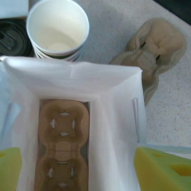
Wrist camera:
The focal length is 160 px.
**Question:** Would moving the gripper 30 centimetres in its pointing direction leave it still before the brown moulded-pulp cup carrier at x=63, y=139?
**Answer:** No.

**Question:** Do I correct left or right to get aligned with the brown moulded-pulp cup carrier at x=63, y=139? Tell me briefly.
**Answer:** Left, no doubt.

